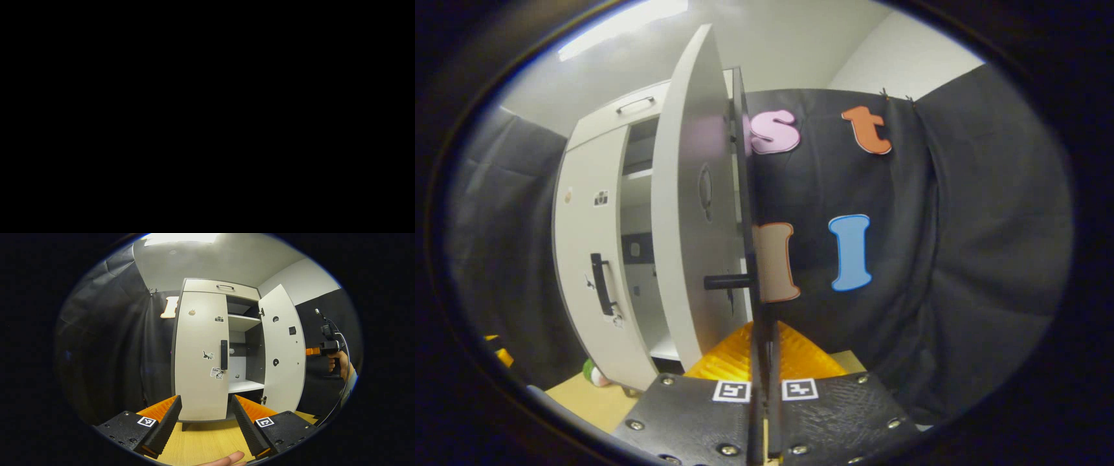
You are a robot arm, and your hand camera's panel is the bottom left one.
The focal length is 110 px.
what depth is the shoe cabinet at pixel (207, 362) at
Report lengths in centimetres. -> 46.1 centimetres
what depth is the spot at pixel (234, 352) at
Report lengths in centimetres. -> 75.9 centimetres
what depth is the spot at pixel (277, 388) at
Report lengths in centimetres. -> 38.4 centimetres
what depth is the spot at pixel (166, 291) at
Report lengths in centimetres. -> 90.8 centimetres
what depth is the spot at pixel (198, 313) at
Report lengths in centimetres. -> 48.1 centimetres
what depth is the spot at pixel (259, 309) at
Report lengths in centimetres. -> 54.1 centimetres
